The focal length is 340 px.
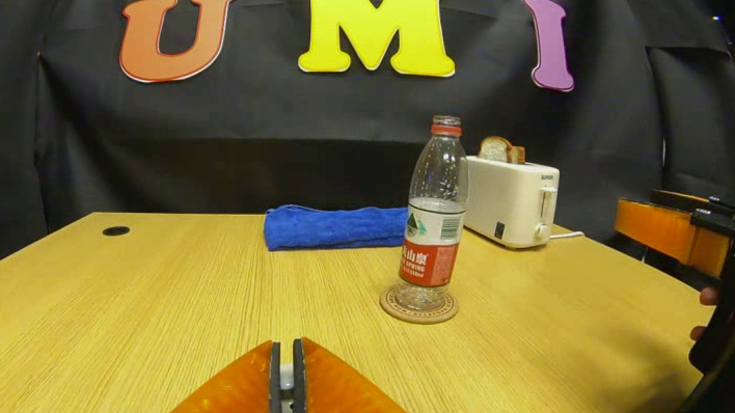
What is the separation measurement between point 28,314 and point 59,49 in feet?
2.72

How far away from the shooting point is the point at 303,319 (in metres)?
0.31

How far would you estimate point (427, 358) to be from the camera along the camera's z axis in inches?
10.09

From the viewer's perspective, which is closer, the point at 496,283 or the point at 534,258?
the point at 496,283

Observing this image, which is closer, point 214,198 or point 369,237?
point 369,237

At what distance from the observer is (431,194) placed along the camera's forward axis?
0.32 metres

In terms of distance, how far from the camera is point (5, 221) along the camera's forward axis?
1.412 feet

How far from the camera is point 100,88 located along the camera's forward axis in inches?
22.40

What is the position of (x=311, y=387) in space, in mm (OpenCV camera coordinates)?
(-16, 74, 103)

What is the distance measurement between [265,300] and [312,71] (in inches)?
22.06

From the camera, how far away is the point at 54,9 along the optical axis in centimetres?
44.3

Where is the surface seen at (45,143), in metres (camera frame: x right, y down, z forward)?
(-0.816, -0.201, 0.540)

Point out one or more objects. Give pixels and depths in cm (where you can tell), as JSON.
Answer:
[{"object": "water bottle", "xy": [431, 219]}, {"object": "coaster", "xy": [419, 306], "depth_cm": 33.9}]

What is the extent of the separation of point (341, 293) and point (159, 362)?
0.22 metres

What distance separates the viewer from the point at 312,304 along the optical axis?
0.34 meters

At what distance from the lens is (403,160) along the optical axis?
721 millimetres

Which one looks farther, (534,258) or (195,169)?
(195,169)

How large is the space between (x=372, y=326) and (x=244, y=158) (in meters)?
0.52
